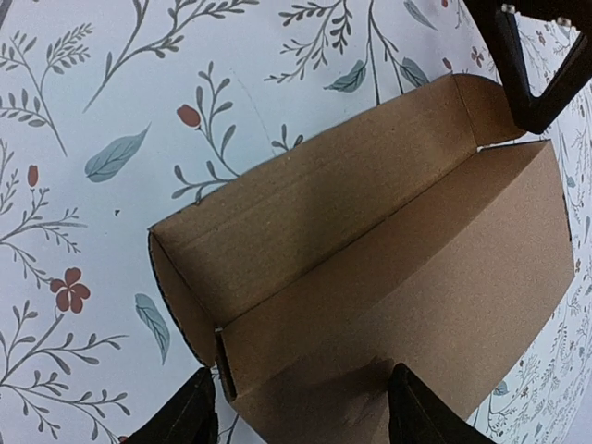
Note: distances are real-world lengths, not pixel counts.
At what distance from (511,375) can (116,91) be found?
13.12 inches

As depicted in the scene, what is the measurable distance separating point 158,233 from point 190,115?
4.8 centimetres

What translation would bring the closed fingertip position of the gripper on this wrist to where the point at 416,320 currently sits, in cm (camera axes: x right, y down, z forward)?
(3.7, -2.0, 0.1)

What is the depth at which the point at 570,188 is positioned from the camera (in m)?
0.222

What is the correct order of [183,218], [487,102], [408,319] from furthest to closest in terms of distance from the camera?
[487,102] → [183,218] → [408,319]

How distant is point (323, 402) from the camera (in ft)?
0.276

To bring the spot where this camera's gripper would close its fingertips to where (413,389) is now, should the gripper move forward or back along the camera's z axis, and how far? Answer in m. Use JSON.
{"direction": "back", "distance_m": 0.020}

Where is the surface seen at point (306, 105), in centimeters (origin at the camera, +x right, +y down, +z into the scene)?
(0.4, -5.0, 13.1)

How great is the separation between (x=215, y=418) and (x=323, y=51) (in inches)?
6.15

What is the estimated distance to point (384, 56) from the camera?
143mm

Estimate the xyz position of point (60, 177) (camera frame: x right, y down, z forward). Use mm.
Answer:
(-93, -17, 99)

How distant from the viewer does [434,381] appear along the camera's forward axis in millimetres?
99

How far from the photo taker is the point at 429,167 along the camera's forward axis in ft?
0.473

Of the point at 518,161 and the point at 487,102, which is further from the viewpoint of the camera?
the point at 487,102

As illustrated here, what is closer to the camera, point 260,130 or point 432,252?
point 432,252

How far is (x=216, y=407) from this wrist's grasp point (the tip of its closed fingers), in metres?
0.061

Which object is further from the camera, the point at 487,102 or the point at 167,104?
the point at 487,102

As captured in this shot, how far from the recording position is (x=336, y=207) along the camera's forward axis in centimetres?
12.9

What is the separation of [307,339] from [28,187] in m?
0.121

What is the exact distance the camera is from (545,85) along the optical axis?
203mm

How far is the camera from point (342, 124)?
0.432ft

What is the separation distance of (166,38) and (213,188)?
0.068m

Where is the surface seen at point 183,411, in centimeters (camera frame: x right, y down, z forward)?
(-2.9, 4.8, 6.6)

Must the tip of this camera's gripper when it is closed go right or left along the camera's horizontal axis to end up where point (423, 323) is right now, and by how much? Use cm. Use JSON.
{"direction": "right", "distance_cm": 4.0}

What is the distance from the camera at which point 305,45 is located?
0.424ft

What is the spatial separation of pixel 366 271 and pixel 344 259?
0.63 inches

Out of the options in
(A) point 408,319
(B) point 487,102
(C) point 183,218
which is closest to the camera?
(A) point 408,319
